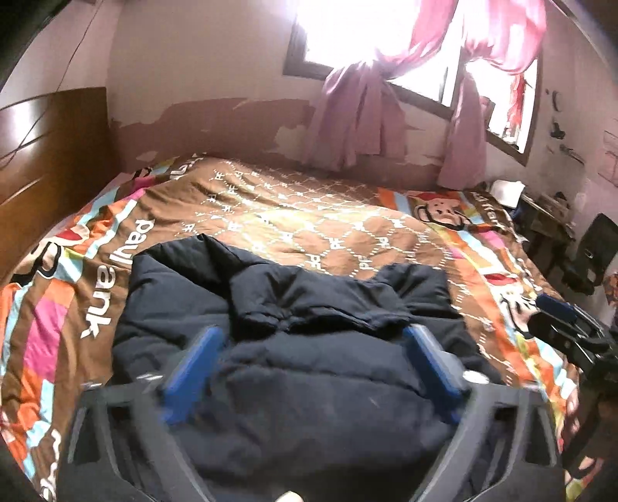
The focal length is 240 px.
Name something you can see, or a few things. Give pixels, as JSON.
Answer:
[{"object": "wooden headboard", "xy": [50, 155]}, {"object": "dark navy padded jacket", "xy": [294, 348]}, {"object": "cluttered dark table", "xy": [549, 220]}]

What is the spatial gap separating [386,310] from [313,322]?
0.409ft

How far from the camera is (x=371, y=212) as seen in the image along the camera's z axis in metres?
0.569

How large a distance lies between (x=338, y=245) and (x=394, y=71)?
0.935m

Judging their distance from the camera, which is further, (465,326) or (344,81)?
(344,81)

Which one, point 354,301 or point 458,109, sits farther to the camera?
point 458,109

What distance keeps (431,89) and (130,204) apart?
146.8 centimetres

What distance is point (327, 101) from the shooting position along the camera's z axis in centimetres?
80.2

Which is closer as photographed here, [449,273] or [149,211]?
[449,273]

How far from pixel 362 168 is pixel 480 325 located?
0.871 metres

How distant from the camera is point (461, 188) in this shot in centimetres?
106.4

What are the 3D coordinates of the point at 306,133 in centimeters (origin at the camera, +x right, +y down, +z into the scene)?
(-1.9, -55.8, 92.7)

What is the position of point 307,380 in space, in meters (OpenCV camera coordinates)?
(-0.003, 0.099, 0.172)

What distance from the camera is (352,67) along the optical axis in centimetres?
71.7

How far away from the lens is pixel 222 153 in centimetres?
92.2

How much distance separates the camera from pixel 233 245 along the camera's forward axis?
0.398 m

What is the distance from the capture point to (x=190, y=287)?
0.251 metres

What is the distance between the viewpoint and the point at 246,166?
781 millimetres
